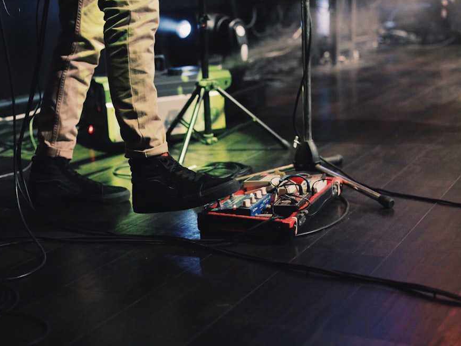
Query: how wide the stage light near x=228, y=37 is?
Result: 0.26 m
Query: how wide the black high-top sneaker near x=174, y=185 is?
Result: 0.12 m
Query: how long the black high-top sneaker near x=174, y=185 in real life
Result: 0.26 m
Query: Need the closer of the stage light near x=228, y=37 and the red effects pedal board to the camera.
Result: The red effects pedal board
